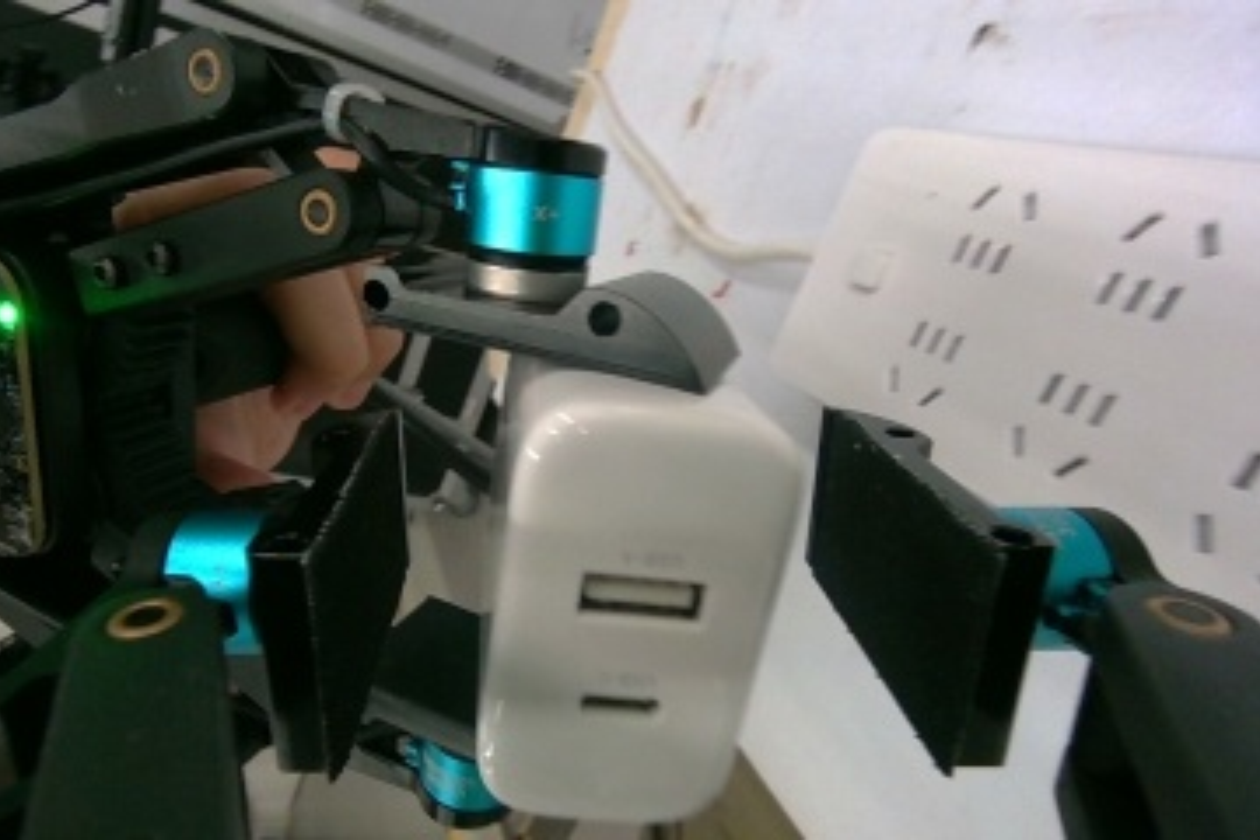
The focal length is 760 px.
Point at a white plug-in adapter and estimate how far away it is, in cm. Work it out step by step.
Location: (649, 474)
Edge pixels: (495, 581), (765, 618)
Size in pixels = √((765 - 495)² + (618 - 581)²) = 273 px
True size ≈ 2.2 cm
Distance = focal length × true size / size in pixels = 760 × 2.2 / 273 = 6.1 cm
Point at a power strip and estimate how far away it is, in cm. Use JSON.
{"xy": [1034, 309], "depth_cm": 18.5}
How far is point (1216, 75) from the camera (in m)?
0.186
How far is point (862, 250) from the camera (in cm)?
23.8
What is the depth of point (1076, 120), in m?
0.215
